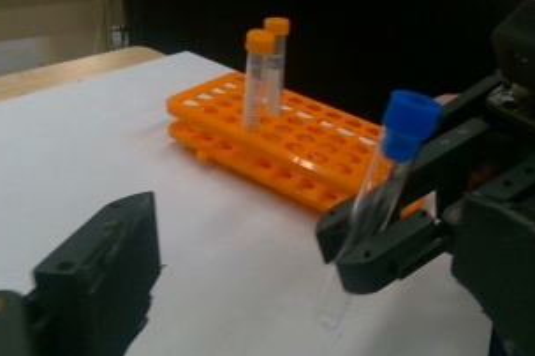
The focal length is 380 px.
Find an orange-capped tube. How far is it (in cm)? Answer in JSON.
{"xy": [261, 39], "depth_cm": 27.8}
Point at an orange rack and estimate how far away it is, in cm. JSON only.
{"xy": [305, 154], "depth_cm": 32.1}
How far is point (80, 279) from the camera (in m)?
0.071
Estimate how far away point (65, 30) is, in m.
1.590
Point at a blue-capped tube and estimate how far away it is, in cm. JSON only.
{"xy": [414, 110], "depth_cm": 11.8}
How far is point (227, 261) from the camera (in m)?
0.280
